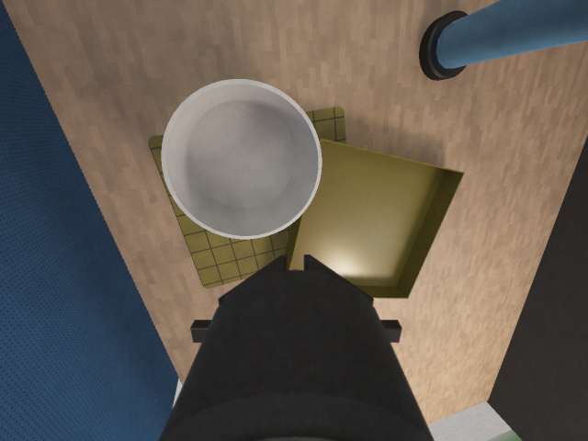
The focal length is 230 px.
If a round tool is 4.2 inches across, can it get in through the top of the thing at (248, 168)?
yes
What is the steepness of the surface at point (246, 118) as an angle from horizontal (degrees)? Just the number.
0
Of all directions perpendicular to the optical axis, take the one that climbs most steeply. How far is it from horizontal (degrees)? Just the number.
26
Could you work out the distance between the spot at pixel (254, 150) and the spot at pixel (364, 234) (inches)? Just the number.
10.9
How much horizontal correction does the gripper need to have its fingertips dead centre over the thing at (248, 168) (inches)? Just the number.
1.8
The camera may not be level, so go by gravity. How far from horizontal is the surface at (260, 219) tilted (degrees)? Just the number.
85
